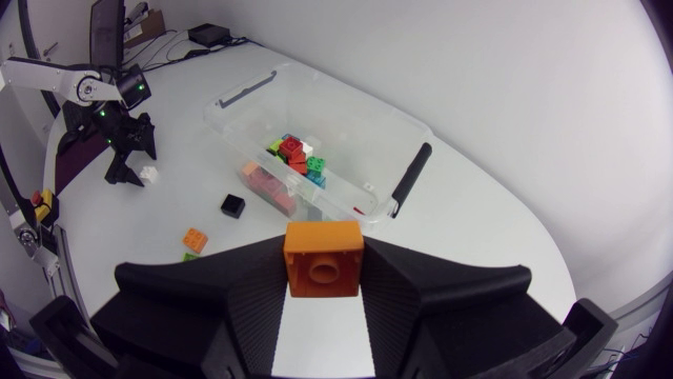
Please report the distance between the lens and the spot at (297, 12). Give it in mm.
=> 629 millimeters.
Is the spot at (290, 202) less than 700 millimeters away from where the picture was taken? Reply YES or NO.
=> YES.
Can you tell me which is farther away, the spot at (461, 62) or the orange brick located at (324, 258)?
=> The spot at (461, 62).
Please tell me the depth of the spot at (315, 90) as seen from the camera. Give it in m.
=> 0.382 meters.
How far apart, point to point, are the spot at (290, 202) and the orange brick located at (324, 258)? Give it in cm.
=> 23.8 centimeters.
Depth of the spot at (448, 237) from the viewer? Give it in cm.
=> 40.4 centimeters.
